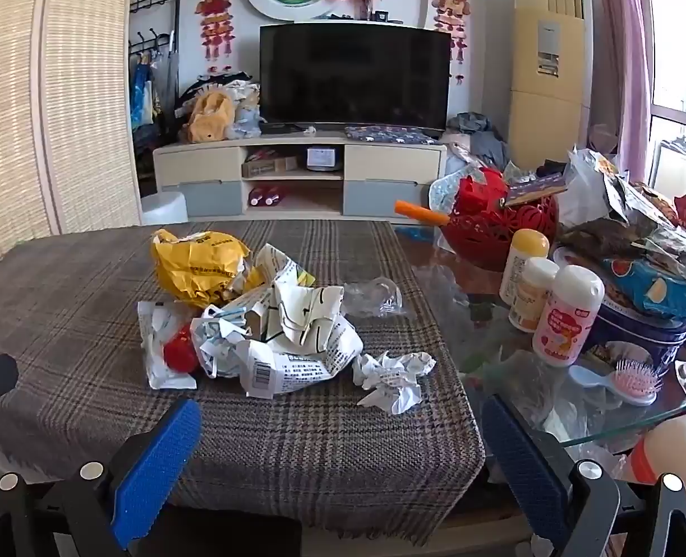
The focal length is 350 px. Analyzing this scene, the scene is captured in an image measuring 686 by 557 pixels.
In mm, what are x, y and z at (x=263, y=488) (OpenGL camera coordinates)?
(-66, -174, -243)

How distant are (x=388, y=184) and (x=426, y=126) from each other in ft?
1.801

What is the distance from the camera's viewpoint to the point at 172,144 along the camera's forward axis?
1.566m

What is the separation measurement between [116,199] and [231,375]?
3.870ft

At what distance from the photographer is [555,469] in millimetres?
61

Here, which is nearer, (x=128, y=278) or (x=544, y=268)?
(x=544, y=268)

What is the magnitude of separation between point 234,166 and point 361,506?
5.358 feet

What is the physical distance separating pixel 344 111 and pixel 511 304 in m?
1.712

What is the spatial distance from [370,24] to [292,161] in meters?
0.932

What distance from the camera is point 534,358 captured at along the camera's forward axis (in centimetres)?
36.7

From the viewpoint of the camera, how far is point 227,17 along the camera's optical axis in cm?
161.4

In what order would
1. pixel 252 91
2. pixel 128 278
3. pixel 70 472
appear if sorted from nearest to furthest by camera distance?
pixel 70 472
pixel 128 278
pixel 252 91

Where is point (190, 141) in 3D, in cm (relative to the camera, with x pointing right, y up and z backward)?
(-76.6, 71.1, -154.4)

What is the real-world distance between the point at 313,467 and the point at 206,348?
0.422 ft

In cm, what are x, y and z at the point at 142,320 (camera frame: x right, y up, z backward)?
(-21.7, -4.3, -32.7)

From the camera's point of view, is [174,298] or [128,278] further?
[128,278]

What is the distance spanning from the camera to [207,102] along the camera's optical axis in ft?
4.996

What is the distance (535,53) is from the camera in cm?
136.2

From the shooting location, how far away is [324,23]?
1554 millimetres

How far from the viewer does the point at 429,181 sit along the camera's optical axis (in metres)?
1.619

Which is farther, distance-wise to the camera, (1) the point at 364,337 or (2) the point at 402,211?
(2) the point at 402,211

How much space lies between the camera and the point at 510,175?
1.641 m

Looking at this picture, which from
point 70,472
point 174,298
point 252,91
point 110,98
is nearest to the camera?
point 70,472
